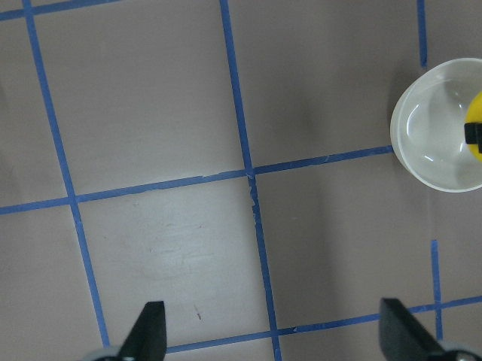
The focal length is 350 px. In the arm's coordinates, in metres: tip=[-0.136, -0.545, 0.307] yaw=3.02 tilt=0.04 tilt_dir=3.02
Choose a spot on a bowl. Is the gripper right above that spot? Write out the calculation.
Bowl: at (427, 135)
Where the gripper would land: (245, 198)
Error right in the picture ≈ 0.241 m
Error up in the picture ≈ 0.078 m
Picture right, in the arm's axes = (cos(yaw), sin(yaw)) = (cos(3.02), sin(3.02)) = (-0.993, 0.121)
Picture up, in the arm's axes = (-sin(yaw), cos(yaw)) = (-0.121, -0.993)
Move = error right × picture right + error up × picture up = 0.241 × (-0.993, 0.121) + 0.078 × (-0.121, -0.993) = (-0.249, -0.048) m
Target = tip + move = (-0.136, -0.545) + (-0.249, -0.048) = (-0.385, -0.593) m
Distance to move = √((-0.249)² + (-0.048)²) = 0.254 m
Lined up (within 0.02 m)? 0.254 ≥ 0.02, so no
